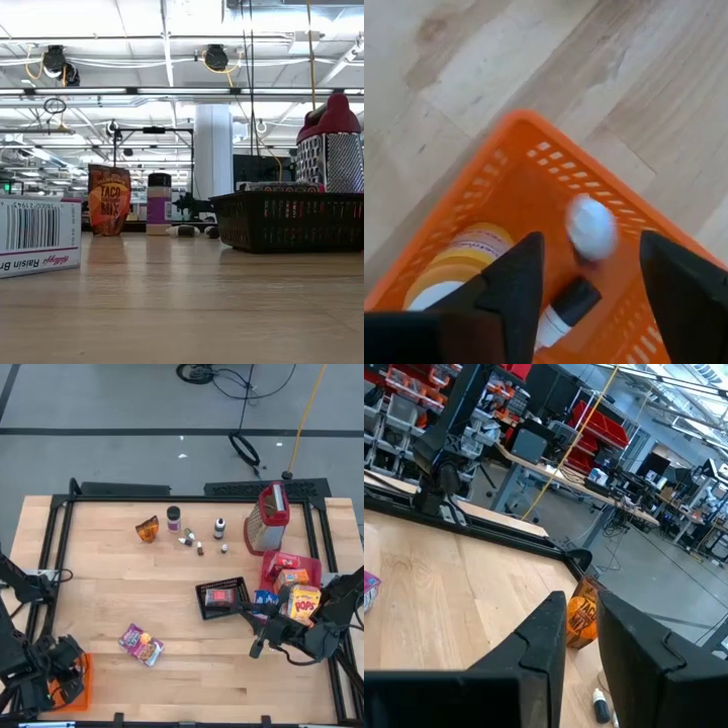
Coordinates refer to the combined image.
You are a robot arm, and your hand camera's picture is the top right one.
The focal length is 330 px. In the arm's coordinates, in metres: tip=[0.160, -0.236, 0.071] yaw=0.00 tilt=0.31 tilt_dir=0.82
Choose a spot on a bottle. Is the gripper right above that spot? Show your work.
Bottle: at (565, 310)
Going straight down, the gripper lands at: (549, 202)
Gap right in the picture ≈ 0.005 m
Gap up in the picture ≈ -0.054 m
Picture right, in the arm's axes = (cos(yaw), sin(yaw)) = (cos(0.00), sin(0.00)) = (1.000, 0.000)
Picture up, in the arm's axes = (-sin(yaw), cos(yaw)) = (0.000, 1.000)
Move = gap right * picture right + gap up * picture up = 0.005 * (1.000, 0.000) + (-0.054) * (0.000, 1.000) = (0.005, -0.054) m
New position = tip + move = (0.160, -0.236) + (0.005, -0.054) = (0.165, -0.290) m
Distance to move = sqrt(0.005^2 + (-0.054)^2) = 0.054 m
Lined up (within 0.02 m)? 0.054 >= 0.02, so no
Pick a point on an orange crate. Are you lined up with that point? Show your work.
Orange crate: at (527, 166)
Going straight down, the gripper lands at: (549, 202)
Gap right in the picture ≈ -0.012 m
Gap up in the picture ≈ 0.020 m
Picture right, in the arm's axes = (cos(yaw), sin(yaw)) = (cos(0.00), sin(0.00)) = (1.000, 0.000)
Picture up, in the arm's axes = (-sin(yaw), cos(yaw)) = (0.000, 1.000)
Move = gap right * picture right + gap up * picture up = -0.012 * (1.000, 0.000) + 0.020 * (0.000, 1.000) = (-0.012, 0.020) m
New position = tip + move = (0.160, -0.236) + (-0.012, 0.020) = (0.148, -0.216) m
Distance to move = sqrt((-0.012)^2 + 0.020^2) = 0.023 m
Lined up (within 0.02 m)? 0.023 >= 0.02, so no
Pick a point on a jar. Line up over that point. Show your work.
Jar: at (468, 252)
Going straight down, the gripper lands at: (549, 202)
Gap right in the picture ≈ -0.041 m
Gap up in the picture ≈ -0.010 m
Picture right, in the arm's axes = (cos(yaw), sin(yaw)) = (cos(0.00), sin(0.00)) = (1.000, 0.000)
Picture up, in the arm's axes = (-sin(yaw), cos(yaw)) = (0.000, 1.000)
Move = gap right * picture right + gap up * picture up = -0.041 * (1.000, 0.000) + (-0.010) * (0.000, 1.000) = (-0.041, -0.010) m
New position = tip + move = (0.160, -0.236) + (-0.041, -0.010) = (0.119, -0.246) m
Distance to move = sqrt((-0.041)^2 + (-0.010)^2) = 0.042 m
Already lined up (within 0.02 m)? 0.042 >= 0.02, so no
